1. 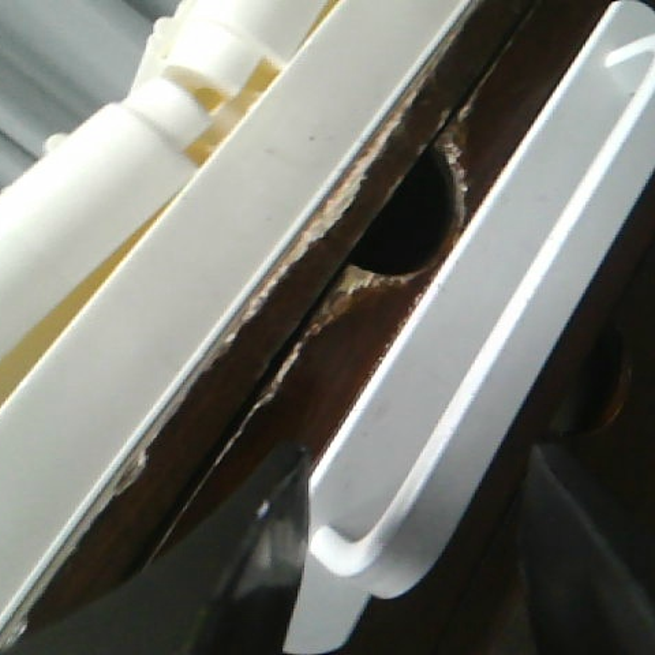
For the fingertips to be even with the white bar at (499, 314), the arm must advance 6.5 cm.
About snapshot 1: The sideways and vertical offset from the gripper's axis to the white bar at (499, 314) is 2.3 cm right and 0.7 cm up.
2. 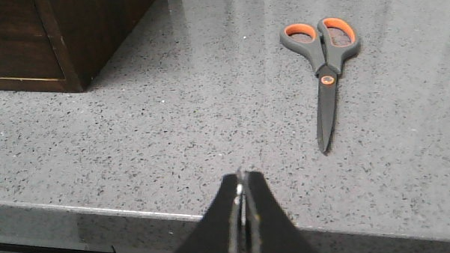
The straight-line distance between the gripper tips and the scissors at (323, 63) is 24.3 cm.
